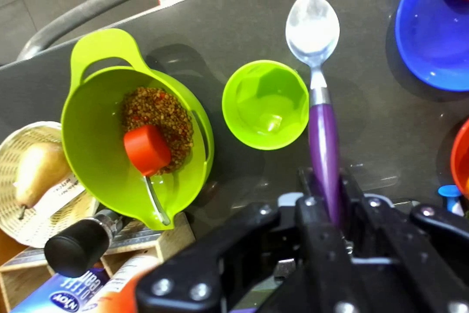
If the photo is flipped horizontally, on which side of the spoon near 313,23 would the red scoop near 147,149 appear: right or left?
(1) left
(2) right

(2) right

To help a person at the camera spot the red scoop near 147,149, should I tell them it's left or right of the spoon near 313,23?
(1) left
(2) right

(1) left

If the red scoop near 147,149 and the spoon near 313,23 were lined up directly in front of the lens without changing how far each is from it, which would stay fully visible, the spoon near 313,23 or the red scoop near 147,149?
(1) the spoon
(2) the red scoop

(1) the spoon

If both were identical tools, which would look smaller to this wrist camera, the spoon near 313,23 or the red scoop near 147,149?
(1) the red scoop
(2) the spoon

(1) the red scoop

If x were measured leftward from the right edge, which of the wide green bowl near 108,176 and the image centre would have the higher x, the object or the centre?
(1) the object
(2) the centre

(1) the object

